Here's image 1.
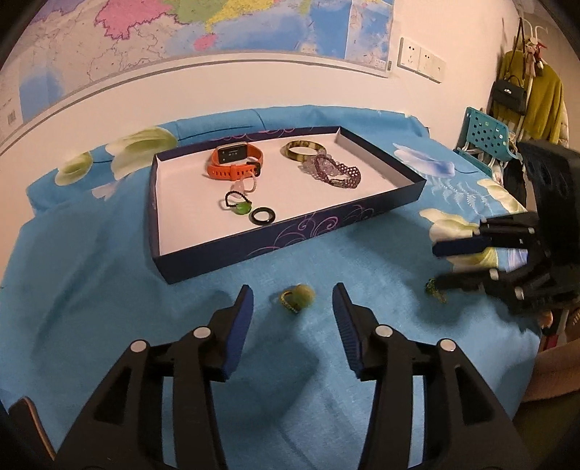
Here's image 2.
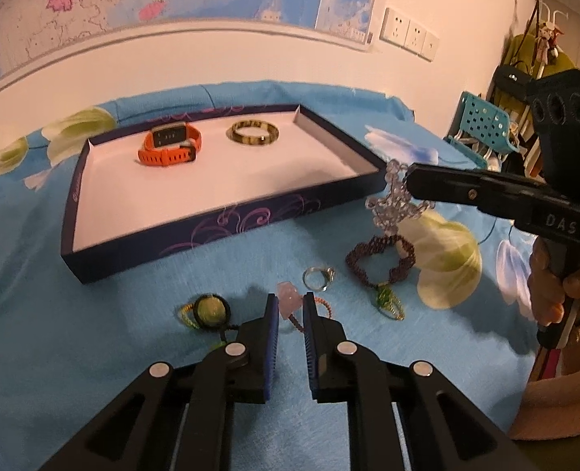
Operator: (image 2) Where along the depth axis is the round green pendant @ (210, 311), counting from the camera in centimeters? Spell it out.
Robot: Thirteen centimetres.
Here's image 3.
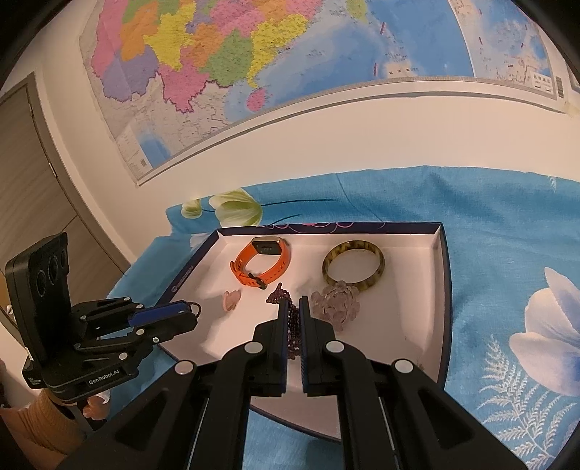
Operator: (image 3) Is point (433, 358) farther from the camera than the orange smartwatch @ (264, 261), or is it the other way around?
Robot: The orange smartwatch @ (264, 261).
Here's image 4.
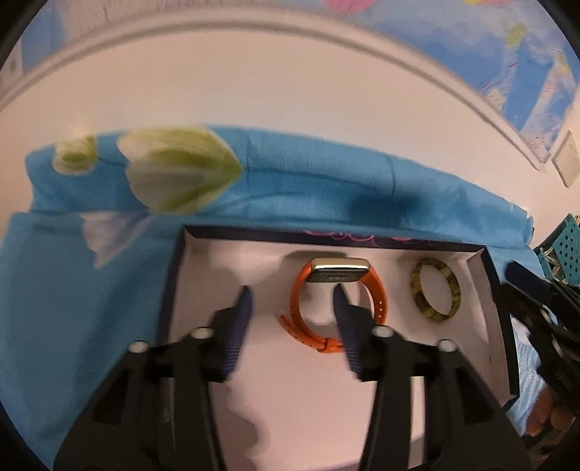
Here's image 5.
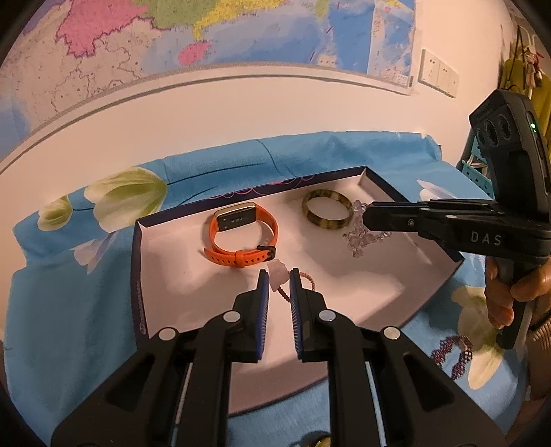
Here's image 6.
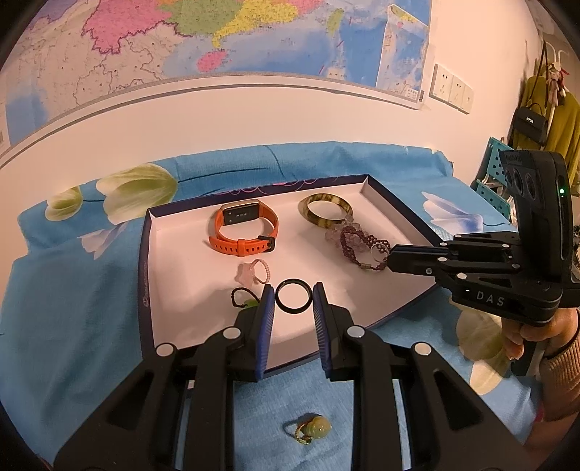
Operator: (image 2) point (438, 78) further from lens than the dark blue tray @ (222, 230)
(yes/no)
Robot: Yes.
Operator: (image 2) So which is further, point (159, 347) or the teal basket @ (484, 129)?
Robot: The teal basket @ (484, 129).
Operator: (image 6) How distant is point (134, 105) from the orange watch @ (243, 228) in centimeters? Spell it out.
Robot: Twenty-two centimetres.
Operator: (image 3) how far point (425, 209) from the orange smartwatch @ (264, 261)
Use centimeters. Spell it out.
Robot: Twenty-one centimetres.
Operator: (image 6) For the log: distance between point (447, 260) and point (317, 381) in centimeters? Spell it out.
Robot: Thirteen centimetres.
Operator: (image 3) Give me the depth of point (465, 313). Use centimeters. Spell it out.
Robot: Thirteen centimetres.
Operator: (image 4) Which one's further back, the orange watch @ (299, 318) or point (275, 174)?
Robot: Point (275, 174).
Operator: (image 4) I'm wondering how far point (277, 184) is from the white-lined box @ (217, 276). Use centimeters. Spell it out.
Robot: Ten centimetres.
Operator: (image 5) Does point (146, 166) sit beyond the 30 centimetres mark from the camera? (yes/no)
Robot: No.
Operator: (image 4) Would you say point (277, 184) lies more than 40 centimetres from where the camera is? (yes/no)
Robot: No.
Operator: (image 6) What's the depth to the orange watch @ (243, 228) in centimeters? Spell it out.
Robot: Twenty-four centimetres.
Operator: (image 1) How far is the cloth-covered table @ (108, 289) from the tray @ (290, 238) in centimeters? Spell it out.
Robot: Sixteen centimetres.
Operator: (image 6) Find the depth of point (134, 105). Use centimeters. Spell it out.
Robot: Twenty centimetres.
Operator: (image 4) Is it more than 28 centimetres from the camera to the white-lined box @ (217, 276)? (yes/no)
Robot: No.
